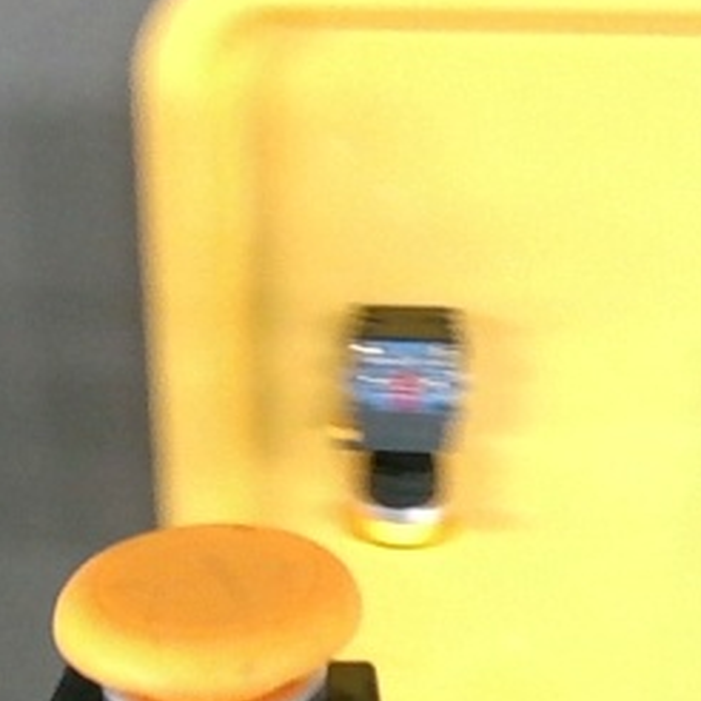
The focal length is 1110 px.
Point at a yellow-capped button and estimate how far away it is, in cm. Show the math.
Location: (209, 619)
Endpoints: (55, 621), (357, 621)
Size in the image = 357 − 55 = 302 px
True size ≈ 3.8 cm
Distance from the camera = focal length × true size / size in the image = 1110 × 3.8 / 302 = 14.0 cm
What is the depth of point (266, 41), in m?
0.33
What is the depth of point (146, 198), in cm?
36.2
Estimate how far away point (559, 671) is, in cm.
41.7
